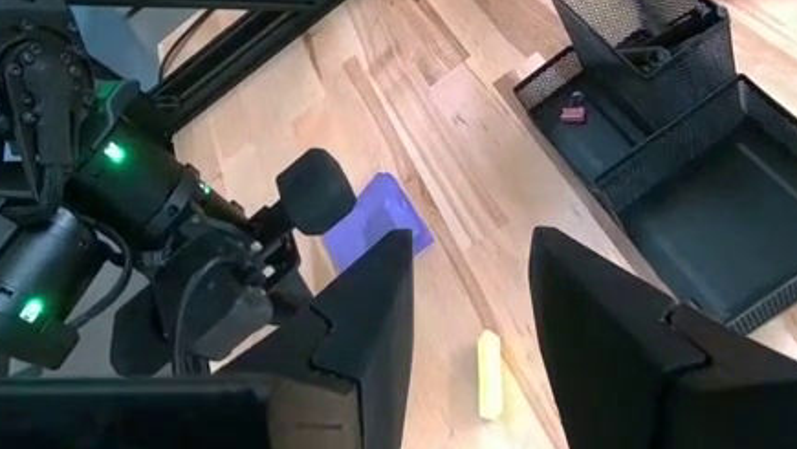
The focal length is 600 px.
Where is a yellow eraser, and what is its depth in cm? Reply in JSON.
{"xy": [491, 404], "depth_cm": 35.1}
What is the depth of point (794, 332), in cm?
30.6
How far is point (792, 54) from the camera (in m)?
0.380
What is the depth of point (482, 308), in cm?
39.2
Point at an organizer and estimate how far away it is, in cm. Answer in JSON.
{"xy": [748, 208], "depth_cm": 34.4}
